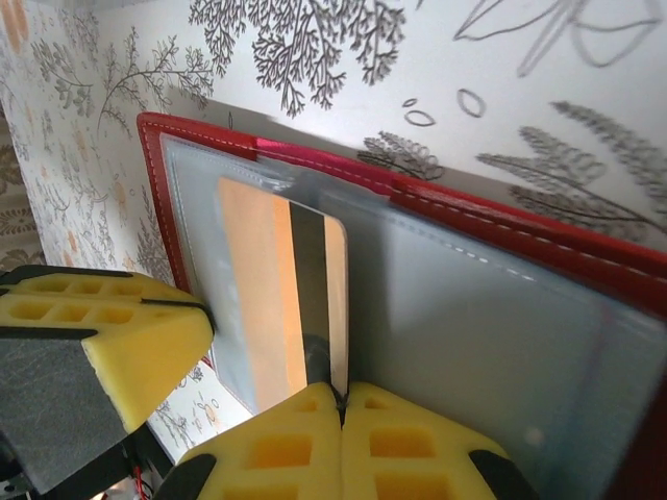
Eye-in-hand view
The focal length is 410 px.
the spot at (46, 64) to the orange credit card located at (254, 292) straight line: 24.1 cm.
distance from the spot at (546, 372) to the spot at (169, 270): 16.9 cm.
the orange credit card located at (254, 292) or the spot at (187, 402) farther away: The spot at (187, 402).
Distance (the spot at (187, 402), the spot at (266, 144)): 17.9 cm.
the spot at (546, 372) camera distance: 6.2 cm.
real distance the spot at (438, 425) to the spot at (554, 338): 2.6 cm.
sensor-to-spot at (169, 270) distance: 19.0 cm.
